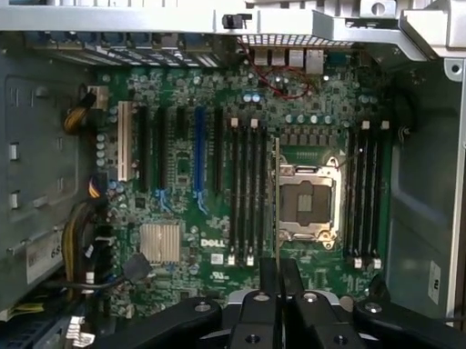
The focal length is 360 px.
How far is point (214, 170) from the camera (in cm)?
39.4
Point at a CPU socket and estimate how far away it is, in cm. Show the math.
Position in the image: (309, 187)
Edges: (310, 166), (310, 241)
Size in the image = 241 - 166 = 75 px
Actual size ~ 8.2 cm
Distance = focal length * actual size / size in the image = 360 * 8.2 / 75 = 39.4 cm
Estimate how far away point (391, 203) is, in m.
0.386
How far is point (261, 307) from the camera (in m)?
0.101
